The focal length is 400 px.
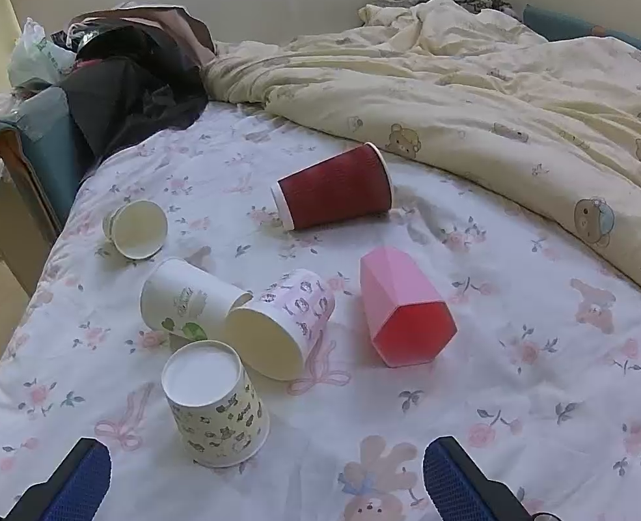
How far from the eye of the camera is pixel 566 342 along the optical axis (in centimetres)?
29.7

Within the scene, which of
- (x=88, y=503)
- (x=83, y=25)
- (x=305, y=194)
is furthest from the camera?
(x=83, y=25)

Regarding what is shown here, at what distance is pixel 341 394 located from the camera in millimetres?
293

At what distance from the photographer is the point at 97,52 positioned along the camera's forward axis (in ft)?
3.262

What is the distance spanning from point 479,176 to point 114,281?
1.546 ft

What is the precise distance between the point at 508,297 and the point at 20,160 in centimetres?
69.6

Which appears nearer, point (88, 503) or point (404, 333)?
point (88, 503)

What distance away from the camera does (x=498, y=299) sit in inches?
13.78

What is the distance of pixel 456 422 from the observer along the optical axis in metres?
0.265

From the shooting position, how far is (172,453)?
0.851 ft

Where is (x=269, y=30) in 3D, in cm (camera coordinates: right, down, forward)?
(-17.3, -97.2, 147.1)

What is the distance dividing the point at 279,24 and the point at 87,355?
1564mm

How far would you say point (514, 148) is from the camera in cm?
45.5

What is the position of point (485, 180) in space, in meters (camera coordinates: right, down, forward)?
(0.213, -0.108, 0.481)

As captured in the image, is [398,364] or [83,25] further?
[83,25]

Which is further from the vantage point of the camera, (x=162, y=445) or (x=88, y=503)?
(x=162, y=445)

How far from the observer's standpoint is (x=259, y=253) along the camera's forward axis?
448 mm

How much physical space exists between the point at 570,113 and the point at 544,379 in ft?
1.719

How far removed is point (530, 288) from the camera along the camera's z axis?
35.1 centimetres

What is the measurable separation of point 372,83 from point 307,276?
0.458 metres

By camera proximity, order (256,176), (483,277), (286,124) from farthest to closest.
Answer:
(286,124)
(256,176)
(483,277)

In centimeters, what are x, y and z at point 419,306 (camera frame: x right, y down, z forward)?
(7.2, 3.1, 28.2)

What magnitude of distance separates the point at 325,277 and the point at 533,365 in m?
0.216
